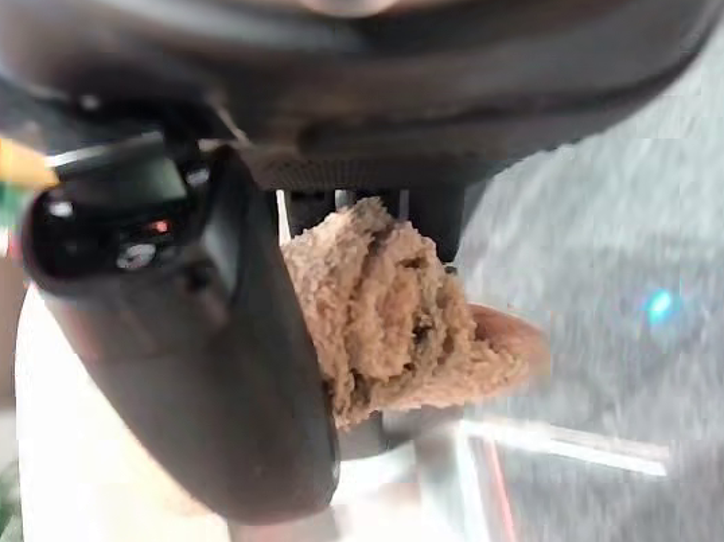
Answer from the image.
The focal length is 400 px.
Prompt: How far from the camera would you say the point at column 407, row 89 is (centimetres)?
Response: 5.0 centimetres.

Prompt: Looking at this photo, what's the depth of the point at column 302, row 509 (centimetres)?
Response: 8.6 centimetres.

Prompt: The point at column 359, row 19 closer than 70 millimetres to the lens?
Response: Yes.

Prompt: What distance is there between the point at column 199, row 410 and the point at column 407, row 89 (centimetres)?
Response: 5.5 centimetres.

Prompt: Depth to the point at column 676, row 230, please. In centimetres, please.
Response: 39.6 centimetres.

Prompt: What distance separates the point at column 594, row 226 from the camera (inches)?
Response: 17.5 inches.

